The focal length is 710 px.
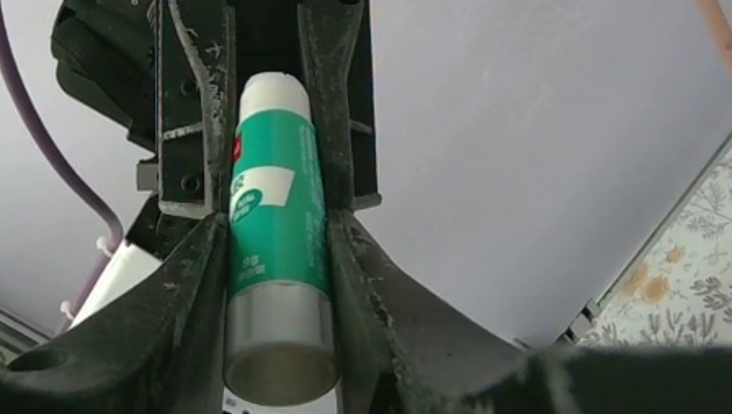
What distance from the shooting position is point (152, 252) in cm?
37.0

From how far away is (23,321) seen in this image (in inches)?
31.39

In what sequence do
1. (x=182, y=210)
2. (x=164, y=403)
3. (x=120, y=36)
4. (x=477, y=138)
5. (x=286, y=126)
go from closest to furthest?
(x=164, y=403) < (x=286, y=126) < (x=182, y=210) < (x=120, y=36) < (x=477, y=138)

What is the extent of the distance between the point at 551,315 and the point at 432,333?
802 mm

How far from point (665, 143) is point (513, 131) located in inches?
6.42

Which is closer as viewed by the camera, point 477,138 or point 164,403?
point 164,403

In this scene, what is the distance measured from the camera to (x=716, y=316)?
2.046 ft

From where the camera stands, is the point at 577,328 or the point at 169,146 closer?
the point at 169,146

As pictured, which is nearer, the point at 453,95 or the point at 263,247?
the point at 263,247

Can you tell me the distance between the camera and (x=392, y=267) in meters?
0.110

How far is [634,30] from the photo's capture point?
2.495ft

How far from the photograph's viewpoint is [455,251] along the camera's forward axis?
2.712 ft

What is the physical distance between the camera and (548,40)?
756 millimetres

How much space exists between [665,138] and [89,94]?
65.8 cm

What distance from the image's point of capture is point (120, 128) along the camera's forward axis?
73.3 centimetres

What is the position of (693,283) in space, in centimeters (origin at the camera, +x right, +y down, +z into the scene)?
(28.4, 6.5, 66.4)

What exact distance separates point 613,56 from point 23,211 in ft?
2.180

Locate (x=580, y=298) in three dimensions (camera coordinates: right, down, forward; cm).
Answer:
(23.8, 10.1, 84.2)

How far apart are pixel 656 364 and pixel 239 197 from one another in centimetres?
10.8

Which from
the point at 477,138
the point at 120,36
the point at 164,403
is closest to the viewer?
the point at 164,403

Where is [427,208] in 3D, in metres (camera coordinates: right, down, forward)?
(0.065, 0.000, 0.807)

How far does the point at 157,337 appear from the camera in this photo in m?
0.081

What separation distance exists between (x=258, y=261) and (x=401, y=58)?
650mm
